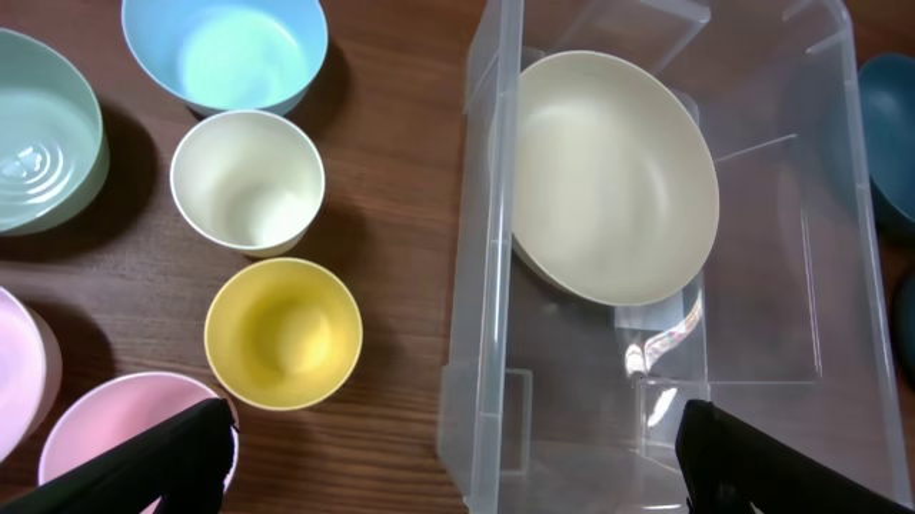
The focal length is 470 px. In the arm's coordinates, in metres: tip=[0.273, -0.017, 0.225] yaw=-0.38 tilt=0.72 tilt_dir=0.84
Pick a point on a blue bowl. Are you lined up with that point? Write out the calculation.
Blue bowl: at (233, 52)
Spot straight below the gripper: (355, 375)
Offset right in the picture ≈ -0.102 m
Offset up in the picture ≈ 0.228 m
Picture right, in the arm's axes = (cos(yaw), sin(yaw)) = (cos(-0.38), sin(-0.38)) = (0.929, -0.371)
Picture up, in the arm's axes = (-sin(yaw), cos(yaw)) = (0.371, 0.929)
Move = offset right * picture right + offset up * picture up = -0.102 * (0.929, -0.371) + 0.228 * (0.371, 0.929) = (-0.010, 0.250) m
Target = tip + move = (0.273, -0.017) + (-0.010, 0.250) = (0.263, 0.233) m
Distance to move = sqrt((-0.010)^2 + 0.250^2) = 0.250 m
Lined up (within 0.02 m)? 0.250 >= 0.02, so no
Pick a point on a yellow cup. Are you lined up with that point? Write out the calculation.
Yellow cup: at (283, 321)
Spot straight below the gripper: (355, 375)
Offset right in the picture ≈ -0.050 m
Offset up in the picture ≈ 0.035 m
Picture right, in the arm's axes = (cos(yaw), sin(yaw)) = (cos(-0.38), sin(-0.38)) = (0.929, -0.371)
Picture up, in the arm's axes = (-sin(yaw), cos(yaw)) = (0.371, 0.929)
Move = offset right * picture right + offset up * picture up = -0.050 * (0.929, -0.371) + 0.035 * (0.371, 0.929) = (-0.033, 0.051) m
Target = tip + move = (0.273, -0.017) + (-0.033, 0.051) = (0.240, 0.034) m
Distance to move = sqrt((-0.033)^2 + 0.051^2) = 0.061 m
Lined up (within 0.02 m)? 0.061 >= 0.02, so no
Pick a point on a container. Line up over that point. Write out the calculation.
Container: at (574, 373)
Spot straight below the gripper: (355, 375)
Offset right in the picture ≈ 0.169 m
Offset up in the picture ≈ 0.002 m
Picture right, in the arm's axes = (cos(yaw), sin(yaw)) = (cos(-0.38), sin(-0.38)) = (0.929, -0.371)
Picture up, in the arm's axes = (-sin(yaw), cos(yaw)) = (0.371, 0.929)
Move = offset right * picture right + offset up * picture up = 0.169 * (0.929, -0.371) + 0.002 * (0.371, 0.929) = (0.158, -0.061) m
Target = tip + move = (0.273, -0.017) + (0.158, -0.061) = (0.431, -0.078) m
Distance to move = sqrt(0.158^2 + (-0.061)^2) = 0.169 m
Lined up before moving (within 0.02 m)? 0.169 >= 0.02, so no
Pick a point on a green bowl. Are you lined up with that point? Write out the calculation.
Green bowl: at (52, 133)
Spot straight below the gripper: (355, 375)
Offset right in the picture ≈ -0.198 m
Offset up in the picture ≈ 0.147 m
Picture right, in the arm's axes = (cos(yaw), sin(yaw)) = (cos(-0.38), sin(-0.38)) = (0.929, -0.371)
Picture up, in the arm's axes = (-sin(yaw), cos(yaw)) = (0.371, 0.929)
Move = offset right * picture right + offset up * picture up = -0.198 * (0.929, -0.371) + 0.147 * (0.371, 0.929) = (-0.129, 0.210) m
Target = tip + move = (0.273, -0.017) + (-0.129, 0.210) = (0.144, 0.193) m
Distance to move = sqrt((-0.129)^2 + 0.210^2) = 0.246 m
Lined up (within 0.02 m)? 0.246 >= 0.02, so no
